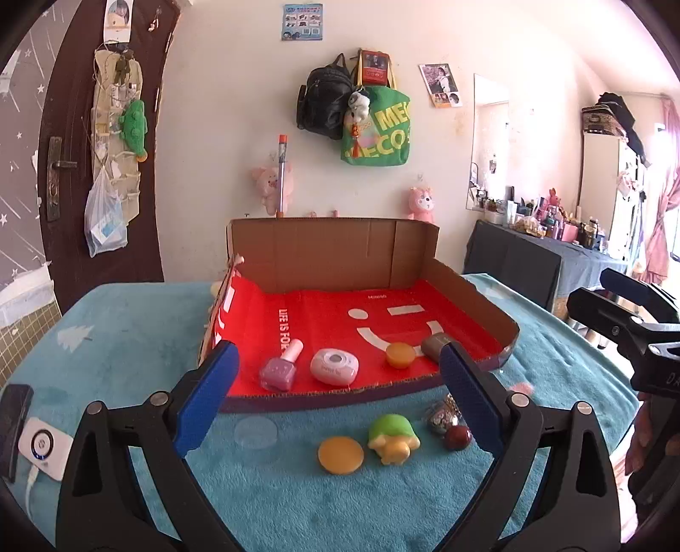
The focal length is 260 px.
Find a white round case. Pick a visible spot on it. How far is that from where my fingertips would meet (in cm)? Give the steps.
Where the fingertips would meet: pixel (337, 339), depth ≈ 13.1 cm
White round case: pixel (334, 366), depth ≈ 26.3 cm
Ahead = object depth - fingertip depth = 26.3 - 13.1 = 13.2 cm
Right of the fingertips ≈ -0.3 cm
Down from the fingertips ≈ 6.5 cm
Distance = √(ahead² + right² + down²) = √(13.2² + (-0.3)² + 6.5²) = 14.7 cm
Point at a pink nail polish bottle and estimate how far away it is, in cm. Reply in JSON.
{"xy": [280, 369], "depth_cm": 25.8}
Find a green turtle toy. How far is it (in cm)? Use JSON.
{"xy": [392, 435], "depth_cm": 18.1}
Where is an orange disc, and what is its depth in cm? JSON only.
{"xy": [400, 354], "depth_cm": 29.8}
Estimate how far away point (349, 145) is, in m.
1.045
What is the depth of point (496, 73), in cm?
108.3
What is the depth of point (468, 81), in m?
1.102
